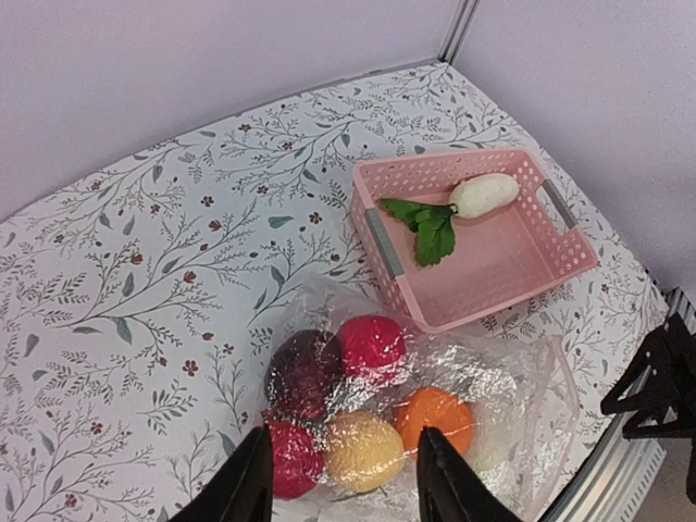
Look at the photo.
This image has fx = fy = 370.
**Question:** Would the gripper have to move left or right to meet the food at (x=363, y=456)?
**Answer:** right

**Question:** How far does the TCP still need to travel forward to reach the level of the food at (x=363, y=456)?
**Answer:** ~11.9 centimetres

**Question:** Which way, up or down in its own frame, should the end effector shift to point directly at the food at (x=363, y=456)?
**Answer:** down

